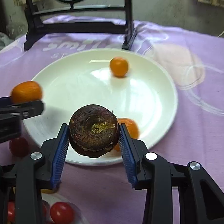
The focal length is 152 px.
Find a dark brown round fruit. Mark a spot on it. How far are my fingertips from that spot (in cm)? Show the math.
Where the fingertips would meet: pixel (95, 131), depth ~ 12.9 cm
Dark brown round fruit: pixel (94, 133), depth ~ 10.4 cm
Ahead = object depth - fingertip depth = 10.4 - 12.9 = -2.5 cm
Right of the fingertips ~ -0.1 cm
Down from the fingertips ~ -0.5 cm
Distance = sqrt(ahead**2 + right**2 + down**2) = sqrt((-2.5)**2 + (-0.1)**2 + (-0.5)**2) = 2.6 cm
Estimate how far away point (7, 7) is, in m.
1.215
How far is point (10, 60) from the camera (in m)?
0.419
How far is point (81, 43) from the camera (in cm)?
43.3
